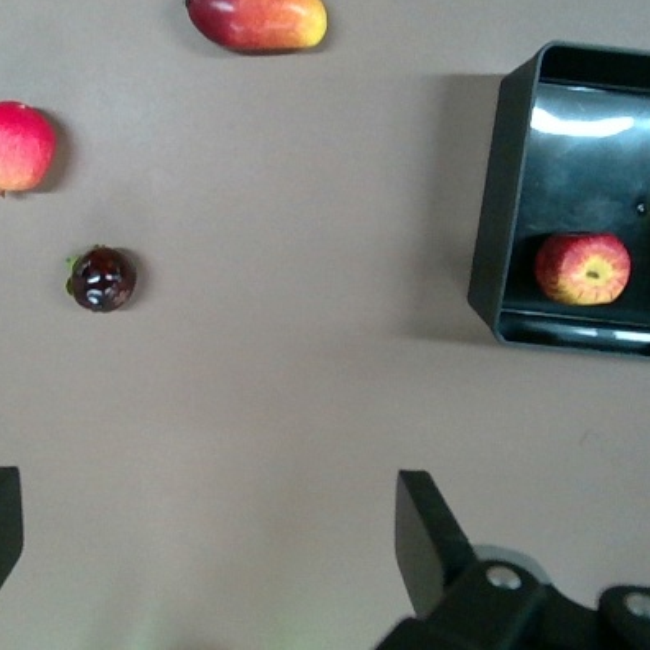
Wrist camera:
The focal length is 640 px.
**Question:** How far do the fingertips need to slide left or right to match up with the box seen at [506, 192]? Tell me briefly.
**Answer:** Approximately 22.7 centimeters to the right.

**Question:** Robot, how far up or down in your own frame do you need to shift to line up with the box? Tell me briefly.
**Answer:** Approximately 8.9 centimeters up.

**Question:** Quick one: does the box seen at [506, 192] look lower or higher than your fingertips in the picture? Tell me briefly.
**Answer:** In the picture, the box seen at [506, 192] appears higher than the fingertips.

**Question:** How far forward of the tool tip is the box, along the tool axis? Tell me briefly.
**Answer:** 37.8 centimeters.

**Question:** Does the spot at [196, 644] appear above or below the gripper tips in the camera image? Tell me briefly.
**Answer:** The spot at [196, 644] appears below the gripper tips in the camera image.

